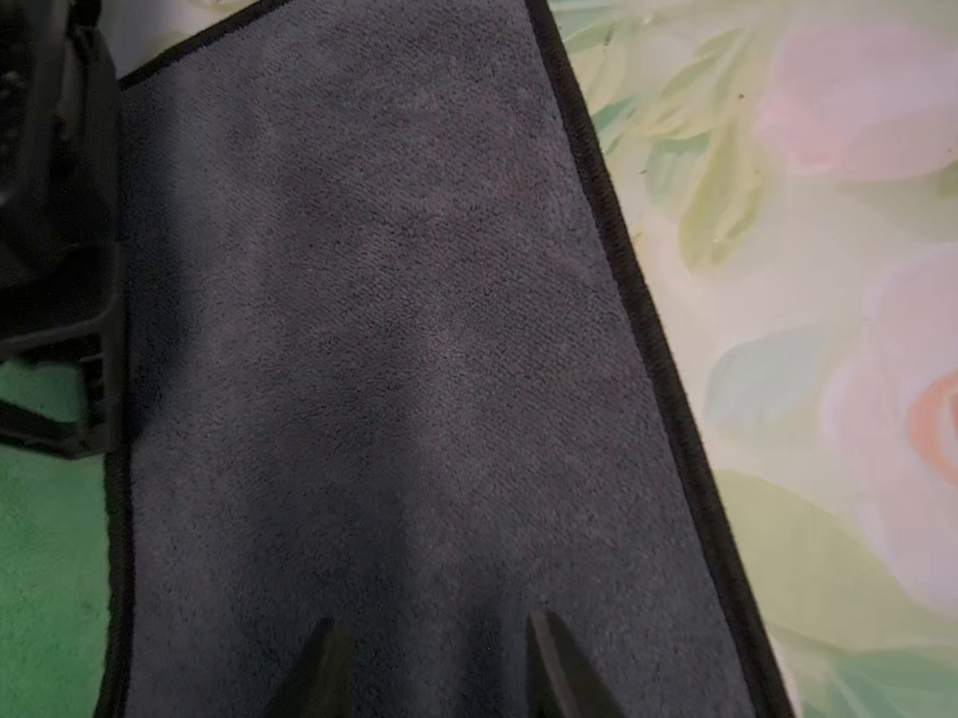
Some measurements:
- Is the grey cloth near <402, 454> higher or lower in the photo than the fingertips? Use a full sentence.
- The grey cloth near <402, 454> is higher in the photo.
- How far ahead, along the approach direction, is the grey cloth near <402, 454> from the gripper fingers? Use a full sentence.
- Projected onto the approach axis, the distance from the fingertips to the grey cloth near <402, 454> comes to 5.2 centimeters.
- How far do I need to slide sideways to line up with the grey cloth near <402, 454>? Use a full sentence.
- The left-right offset of the grey cloth near <402, 454> with respect to the end effector is 1.2 centimeters to the left.
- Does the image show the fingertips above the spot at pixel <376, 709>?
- Yes.
